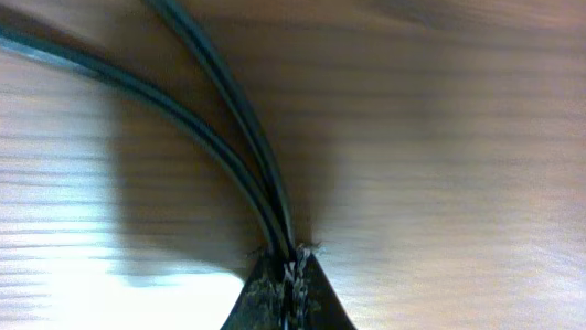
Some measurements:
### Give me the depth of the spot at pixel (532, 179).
0.104 m

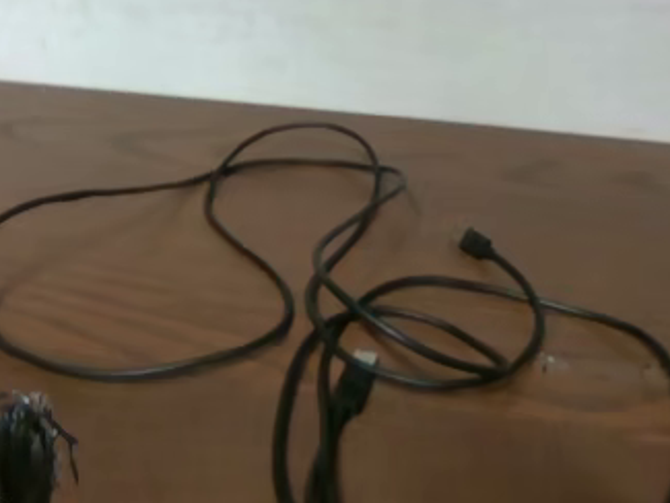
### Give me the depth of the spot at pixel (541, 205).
0.480 m

